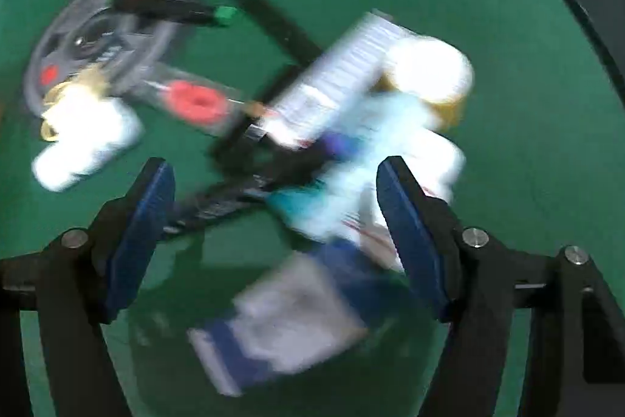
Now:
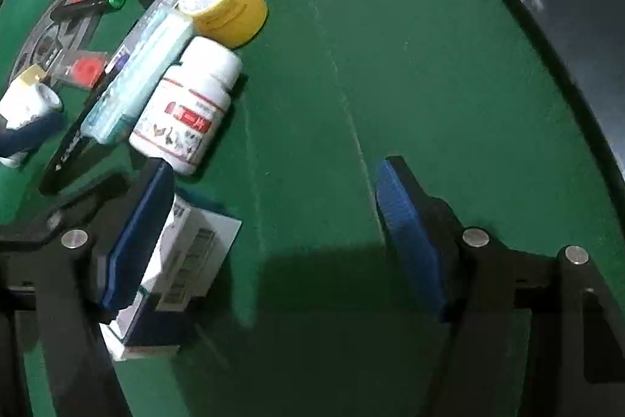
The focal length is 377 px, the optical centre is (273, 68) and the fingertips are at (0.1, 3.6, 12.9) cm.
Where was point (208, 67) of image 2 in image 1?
[444, 166]
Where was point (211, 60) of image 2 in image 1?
[448, 158]
